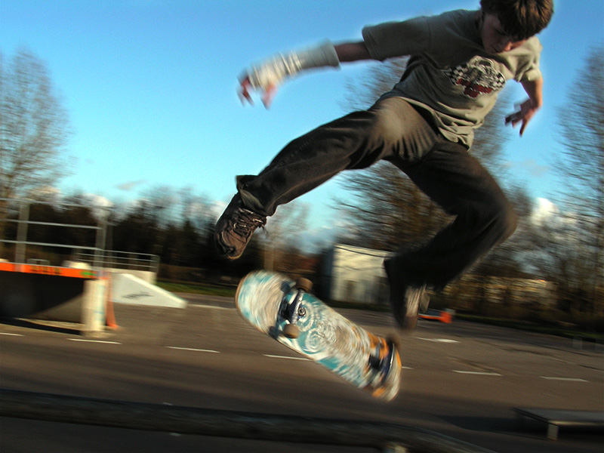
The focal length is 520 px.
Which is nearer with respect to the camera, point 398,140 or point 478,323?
point 398,140

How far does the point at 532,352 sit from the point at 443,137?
12.6 meters

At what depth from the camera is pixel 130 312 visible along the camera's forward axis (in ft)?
46.9

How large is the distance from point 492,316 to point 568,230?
7067 mm

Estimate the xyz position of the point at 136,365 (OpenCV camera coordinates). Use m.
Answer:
(-2.36, 1.98, 7.46)

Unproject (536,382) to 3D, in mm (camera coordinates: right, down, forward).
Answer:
(4039, 2686, 9008)

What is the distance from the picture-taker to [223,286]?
29.1 m

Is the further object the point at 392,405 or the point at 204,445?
the point at 392,405

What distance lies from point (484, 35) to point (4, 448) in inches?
171

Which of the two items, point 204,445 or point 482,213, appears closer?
point 482,213

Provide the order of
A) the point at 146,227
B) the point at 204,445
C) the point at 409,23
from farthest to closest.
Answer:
1. the point at 146,227
2. the point at 204,445
3. the point at 409,23

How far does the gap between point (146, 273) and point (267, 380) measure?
55.4 ft

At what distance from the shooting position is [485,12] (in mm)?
1964

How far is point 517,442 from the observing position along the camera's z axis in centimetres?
545

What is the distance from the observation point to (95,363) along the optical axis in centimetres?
732

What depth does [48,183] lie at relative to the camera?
53.4 feet

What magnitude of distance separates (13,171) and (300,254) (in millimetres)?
8813

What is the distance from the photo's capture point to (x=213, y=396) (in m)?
6.06

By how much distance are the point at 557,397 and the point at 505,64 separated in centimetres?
742

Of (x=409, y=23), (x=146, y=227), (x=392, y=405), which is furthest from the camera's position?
(x=146, y=227)

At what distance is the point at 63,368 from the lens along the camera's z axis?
6.88 m

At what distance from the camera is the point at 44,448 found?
409cm

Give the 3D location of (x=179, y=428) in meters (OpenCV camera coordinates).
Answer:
(-0.39, 0.64, 1.65)
